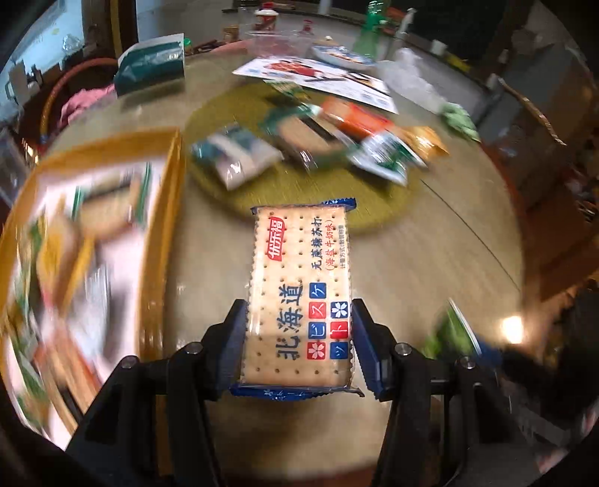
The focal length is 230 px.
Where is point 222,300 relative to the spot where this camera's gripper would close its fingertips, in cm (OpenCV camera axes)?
(-6.1, 0.8, 4.7)

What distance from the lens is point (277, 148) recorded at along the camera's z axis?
0.226 m

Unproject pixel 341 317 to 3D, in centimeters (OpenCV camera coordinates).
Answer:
(2.1, 3.4, 10.6)

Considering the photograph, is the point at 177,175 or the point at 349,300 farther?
the point at 177,175

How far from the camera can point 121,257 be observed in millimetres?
143

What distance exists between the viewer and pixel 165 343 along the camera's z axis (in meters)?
0.151

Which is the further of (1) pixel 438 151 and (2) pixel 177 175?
(1) pixel 438 151

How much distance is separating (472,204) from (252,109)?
37.5 cm

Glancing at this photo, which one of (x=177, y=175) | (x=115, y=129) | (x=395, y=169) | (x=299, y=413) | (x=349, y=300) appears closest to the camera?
(x=349, y=300)

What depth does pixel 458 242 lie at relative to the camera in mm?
251

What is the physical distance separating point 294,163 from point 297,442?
0.861ft

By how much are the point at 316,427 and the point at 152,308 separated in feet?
0.479

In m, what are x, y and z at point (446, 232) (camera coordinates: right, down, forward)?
(0.194, -0.019, 0.254)

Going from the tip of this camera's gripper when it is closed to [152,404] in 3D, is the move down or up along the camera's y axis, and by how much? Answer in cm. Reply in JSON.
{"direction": "down", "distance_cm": 2.5}

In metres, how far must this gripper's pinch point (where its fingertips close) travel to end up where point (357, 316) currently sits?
0.041

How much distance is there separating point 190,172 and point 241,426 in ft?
0.843

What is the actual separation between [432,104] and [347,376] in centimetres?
56.4

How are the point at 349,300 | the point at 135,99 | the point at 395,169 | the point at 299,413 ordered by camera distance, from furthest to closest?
the point at 135,99 → the point at 395,169 → the point at 299,413 → the point at 349,300

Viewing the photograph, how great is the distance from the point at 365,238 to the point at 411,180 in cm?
11.4

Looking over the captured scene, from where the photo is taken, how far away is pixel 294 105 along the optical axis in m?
0.283

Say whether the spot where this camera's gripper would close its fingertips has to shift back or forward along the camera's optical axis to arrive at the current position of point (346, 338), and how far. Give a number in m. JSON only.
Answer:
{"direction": "back", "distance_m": 0.029}

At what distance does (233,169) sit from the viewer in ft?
0.613

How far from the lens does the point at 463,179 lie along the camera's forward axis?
1.070ft

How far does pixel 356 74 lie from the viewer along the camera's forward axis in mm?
424

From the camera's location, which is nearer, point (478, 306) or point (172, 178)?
point (172, 178)

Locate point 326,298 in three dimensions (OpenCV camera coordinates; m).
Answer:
(0.014, 0.025, 0.111)

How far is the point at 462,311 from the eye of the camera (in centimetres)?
20.5
